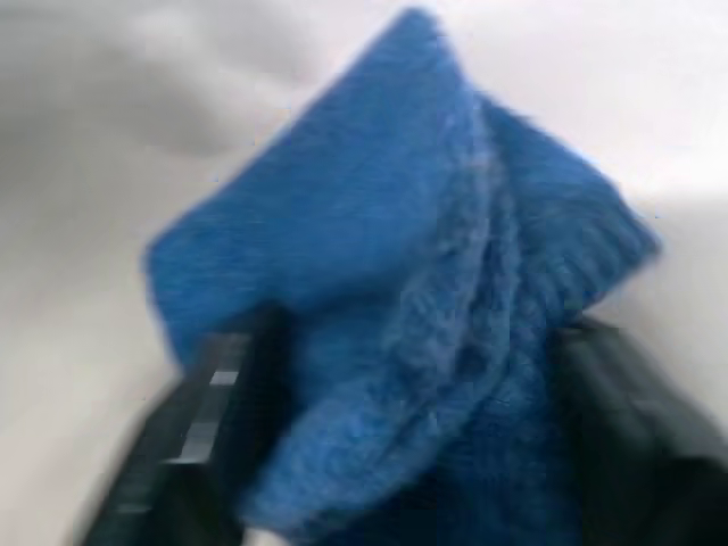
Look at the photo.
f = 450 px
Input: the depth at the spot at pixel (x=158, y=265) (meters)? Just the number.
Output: 0.101
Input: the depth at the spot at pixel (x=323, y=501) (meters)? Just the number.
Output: 0.063
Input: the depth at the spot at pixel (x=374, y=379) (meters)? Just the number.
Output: 0.068
